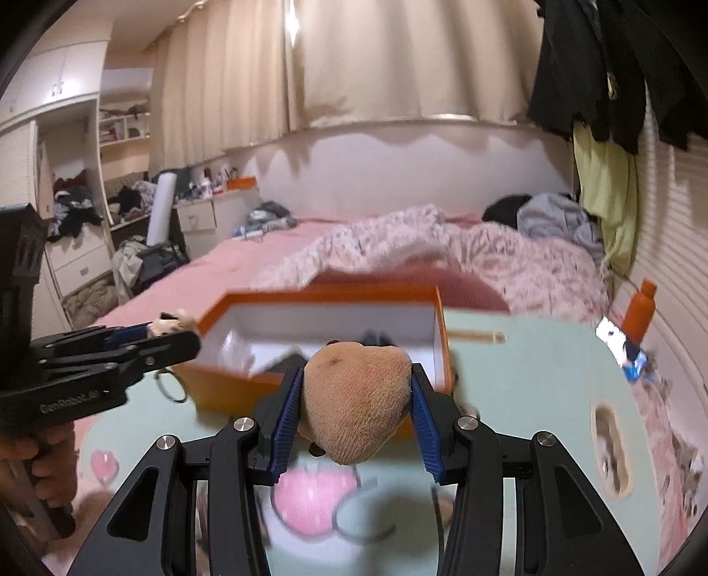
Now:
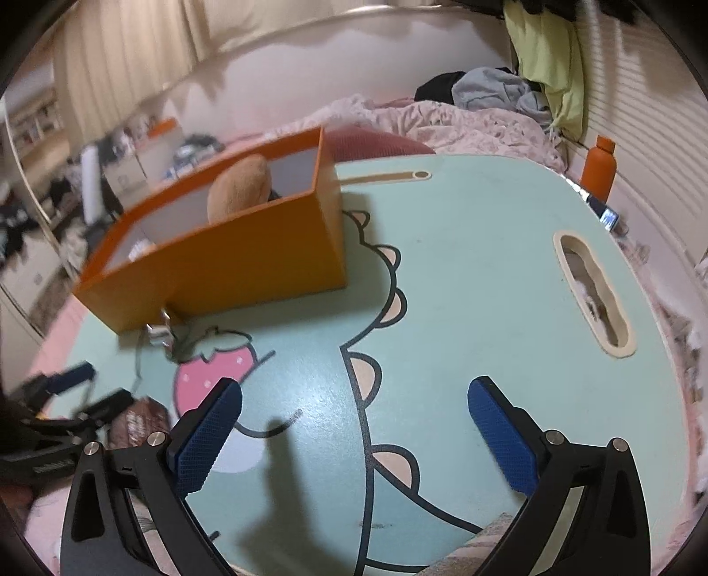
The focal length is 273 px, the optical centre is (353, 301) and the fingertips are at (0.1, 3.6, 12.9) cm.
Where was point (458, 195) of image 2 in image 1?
[526, 364]
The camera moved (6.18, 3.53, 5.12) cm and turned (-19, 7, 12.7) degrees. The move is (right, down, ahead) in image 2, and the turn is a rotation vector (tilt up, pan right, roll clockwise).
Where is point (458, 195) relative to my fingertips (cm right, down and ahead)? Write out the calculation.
In image 1: (526, 364)
Lens distortion: too large to triangulate
Estimated depth ≈ 21.3 cm
Right of the camera ≈ 9.1 cm
Down from the camera ≈ -9.3 cm
Offset = (right, down, depth) - fingertips = (9.1, -9.3, 21.3) - (0.1, 3.6, 12.9) = (9.0, -12.9, 8.4) cm
Between the fingers? no
